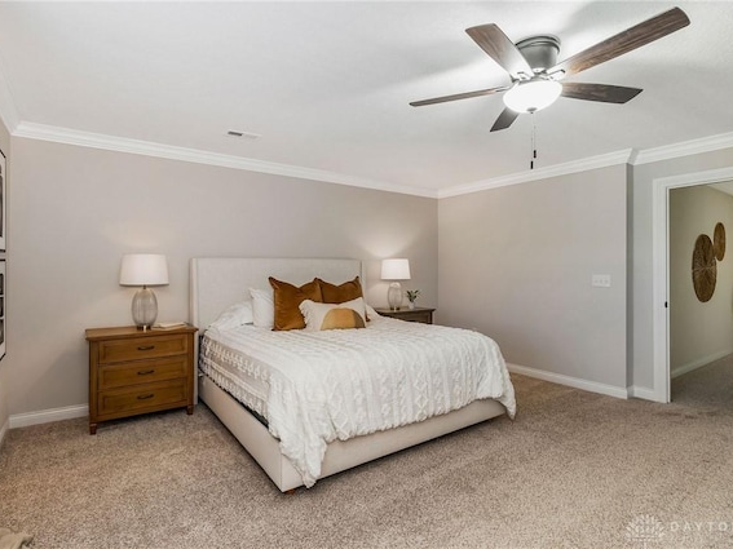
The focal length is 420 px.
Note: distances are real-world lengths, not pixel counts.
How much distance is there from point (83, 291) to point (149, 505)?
2105 millimetres

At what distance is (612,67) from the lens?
7.97 feet

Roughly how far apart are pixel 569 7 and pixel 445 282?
4.29m

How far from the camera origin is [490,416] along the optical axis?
3.36 metres

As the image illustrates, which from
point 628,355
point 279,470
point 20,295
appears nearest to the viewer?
point 279,470

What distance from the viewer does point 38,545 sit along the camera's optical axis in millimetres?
1866

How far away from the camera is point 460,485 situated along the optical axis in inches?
96.6

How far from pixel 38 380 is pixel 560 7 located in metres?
4.32

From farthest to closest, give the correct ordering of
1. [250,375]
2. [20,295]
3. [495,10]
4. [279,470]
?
[20,295]
[250,375]
[279,470]
[495,10]

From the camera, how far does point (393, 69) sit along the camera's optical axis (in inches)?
94.4

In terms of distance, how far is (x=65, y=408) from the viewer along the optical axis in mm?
3429

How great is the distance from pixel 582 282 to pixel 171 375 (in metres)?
4.11

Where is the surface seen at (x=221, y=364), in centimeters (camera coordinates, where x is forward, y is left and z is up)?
(328, 115, -72)

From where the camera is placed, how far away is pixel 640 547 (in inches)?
76.1

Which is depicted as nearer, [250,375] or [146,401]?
[250,375]

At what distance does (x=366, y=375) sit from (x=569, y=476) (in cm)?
137

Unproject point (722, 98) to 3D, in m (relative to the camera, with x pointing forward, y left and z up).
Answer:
(2.86, -2.38, 1.18)

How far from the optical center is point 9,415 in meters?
3.18

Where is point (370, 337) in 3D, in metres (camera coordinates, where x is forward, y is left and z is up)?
(3.19, -0.03, -0.48)

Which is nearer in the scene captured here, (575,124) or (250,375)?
(250,375)

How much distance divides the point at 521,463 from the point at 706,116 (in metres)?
2.89

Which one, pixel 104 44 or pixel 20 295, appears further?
pixel 20 295

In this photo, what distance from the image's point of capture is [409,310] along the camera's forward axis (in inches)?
202
